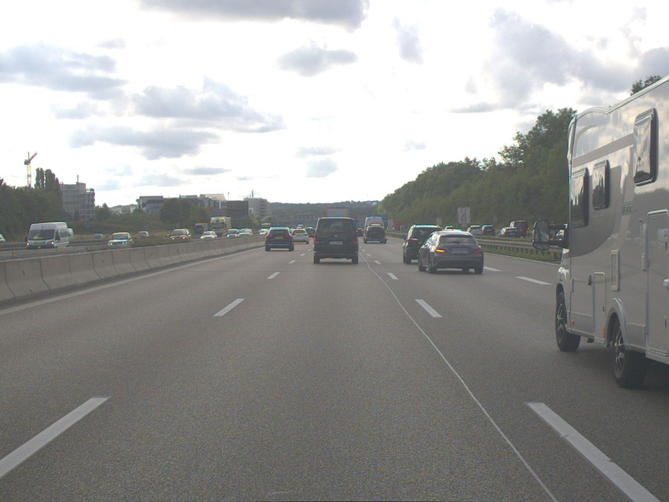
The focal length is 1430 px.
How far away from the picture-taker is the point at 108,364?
15832 mm

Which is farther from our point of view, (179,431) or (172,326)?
(172,326)

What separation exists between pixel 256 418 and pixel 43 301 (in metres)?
17.6

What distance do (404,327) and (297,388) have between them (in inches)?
317

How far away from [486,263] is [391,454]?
3674 cm

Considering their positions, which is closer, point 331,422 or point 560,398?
point 331,422

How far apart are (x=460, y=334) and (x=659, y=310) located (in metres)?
7.81

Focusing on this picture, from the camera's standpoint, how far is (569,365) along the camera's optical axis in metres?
15.7

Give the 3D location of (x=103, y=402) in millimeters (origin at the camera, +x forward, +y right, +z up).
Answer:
(12309, -1976, -1291)

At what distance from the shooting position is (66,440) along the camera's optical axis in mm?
10168

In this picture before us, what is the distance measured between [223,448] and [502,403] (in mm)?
3158

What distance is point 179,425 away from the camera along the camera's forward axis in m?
11.0

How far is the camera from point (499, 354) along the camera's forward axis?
55.6ft

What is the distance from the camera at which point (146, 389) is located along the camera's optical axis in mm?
13257

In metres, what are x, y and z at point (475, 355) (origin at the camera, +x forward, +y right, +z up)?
(16.90, 1.66, -1.23)

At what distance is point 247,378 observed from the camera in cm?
1427

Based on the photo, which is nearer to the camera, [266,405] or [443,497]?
[443,497]

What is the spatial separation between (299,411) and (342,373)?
305cm

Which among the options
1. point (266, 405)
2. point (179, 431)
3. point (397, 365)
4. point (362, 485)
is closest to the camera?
point (362, 485)

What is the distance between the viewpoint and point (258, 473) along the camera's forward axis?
8.87 meters

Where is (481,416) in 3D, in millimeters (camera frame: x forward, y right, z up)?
(11545, 1189, -1324)

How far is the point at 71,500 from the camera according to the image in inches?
318

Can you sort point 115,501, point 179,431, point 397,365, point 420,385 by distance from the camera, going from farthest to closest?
point 397,365
point 420,385
point 179,431
point 115,501
